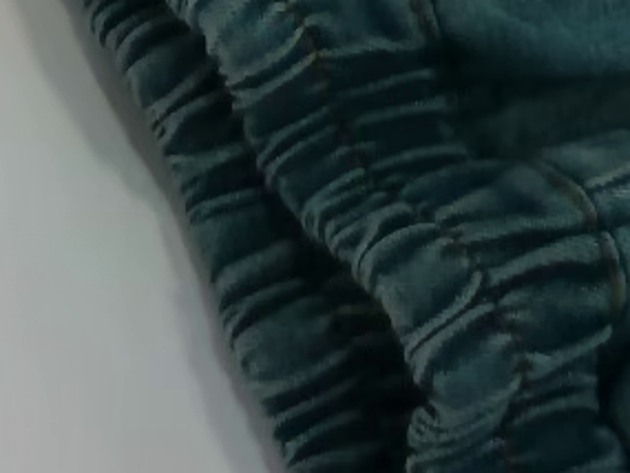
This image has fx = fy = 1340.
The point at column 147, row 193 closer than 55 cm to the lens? yes
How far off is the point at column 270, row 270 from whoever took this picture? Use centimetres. 24.8 cm or so.
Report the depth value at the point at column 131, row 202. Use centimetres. Close to 25.4 cm.
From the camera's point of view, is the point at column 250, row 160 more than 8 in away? yes
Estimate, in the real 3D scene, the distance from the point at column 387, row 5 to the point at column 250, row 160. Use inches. About 1.6 in.
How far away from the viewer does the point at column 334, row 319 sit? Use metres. The camera is 0.245 m from the point at column 334, row 319.
